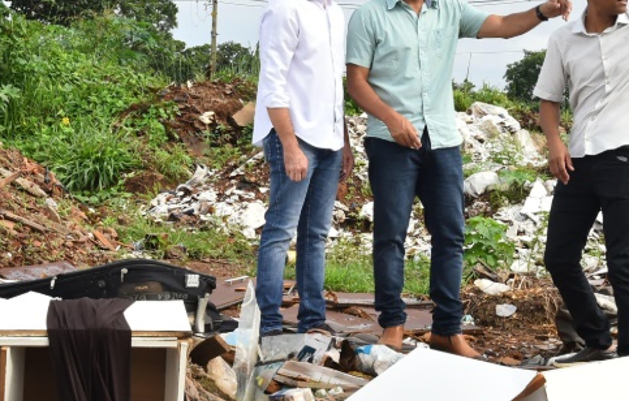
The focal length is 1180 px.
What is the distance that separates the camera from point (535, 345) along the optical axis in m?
6.53

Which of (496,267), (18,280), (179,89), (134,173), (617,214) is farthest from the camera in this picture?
(179,89)

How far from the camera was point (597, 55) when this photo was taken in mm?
5101

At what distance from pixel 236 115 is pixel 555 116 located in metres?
9.58

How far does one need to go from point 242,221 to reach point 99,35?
5.87 metres

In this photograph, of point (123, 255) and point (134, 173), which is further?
point (134, 173)

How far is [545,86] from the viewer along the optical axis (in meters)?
5.39

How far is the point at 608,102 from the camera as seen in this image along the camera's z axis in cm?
503

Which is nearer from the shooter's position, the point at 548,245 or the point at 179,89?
the point at 548,245

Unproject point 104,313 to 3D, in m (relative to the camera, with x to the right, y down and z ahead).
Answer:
(-0.73, 0.39, 4.11)

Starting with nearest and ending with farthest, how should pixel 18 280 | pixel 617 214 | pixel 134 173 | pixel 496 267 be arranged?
1. pixel 617 214
2. pixel 18 280
3. pixel 496 267
4. pixel 134 173

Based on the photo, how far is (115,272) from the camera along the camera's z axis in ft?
19.1

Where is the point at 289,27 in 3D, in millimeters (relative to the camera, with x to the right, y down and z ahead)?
(-113, -791, 5363)

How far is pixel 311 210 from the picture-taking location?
218 inches

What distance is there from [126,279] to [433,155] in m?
1.62

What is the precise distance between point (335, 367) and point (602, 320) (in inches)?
48.4

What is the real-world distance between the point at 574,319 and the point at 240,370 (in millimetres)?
1606

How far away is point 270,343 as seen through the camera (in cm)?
542

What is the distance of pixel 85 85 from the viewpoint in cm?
1446

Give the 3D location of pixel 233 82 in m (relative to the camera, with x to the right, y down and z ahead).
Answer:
(-1.09, -1.59, 15.79)

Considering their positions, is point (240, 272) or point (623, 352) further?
point (240, 272)

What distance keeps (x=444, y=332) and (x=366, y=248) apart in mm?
5399

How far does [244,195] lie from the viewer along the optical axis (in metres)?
12.5
